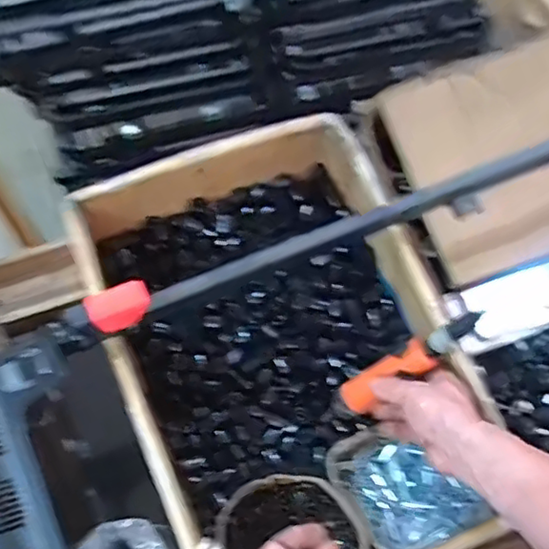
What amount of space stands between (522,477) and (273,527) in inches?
14.45

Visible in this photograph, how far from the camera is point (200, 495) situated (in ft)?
2.431

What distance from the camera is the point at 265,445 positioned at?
760mm

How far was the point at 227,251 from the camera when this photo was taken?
85.0cm

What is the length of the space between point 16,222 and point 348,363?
942 mm

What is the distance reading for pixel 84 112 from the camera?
1.477 meters

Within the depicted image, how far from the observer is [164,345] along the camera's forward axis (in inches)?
30.96

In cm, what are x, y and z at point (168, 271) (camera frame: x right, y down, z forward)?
(-13.7, 0.2, 84.2)

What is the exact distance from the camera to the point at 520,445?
55.5 centimetres

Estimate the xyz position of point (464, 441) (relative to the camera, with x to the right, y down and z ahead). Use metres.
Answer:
(0.173, 0.154, 0.573)

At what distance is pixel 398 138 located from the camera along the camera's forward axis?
38.78 inches

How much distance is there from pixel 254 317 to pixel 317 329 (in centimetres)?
8.0

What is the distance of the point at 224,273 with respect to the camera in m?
0.726

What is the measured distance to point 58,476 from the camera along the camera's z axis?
0.845 metres

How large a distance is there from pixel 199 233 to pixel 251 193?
0.285 feet

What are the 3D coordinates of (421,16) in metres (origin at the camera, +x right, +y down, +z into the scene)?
(0.363, -0.614, 1.806)
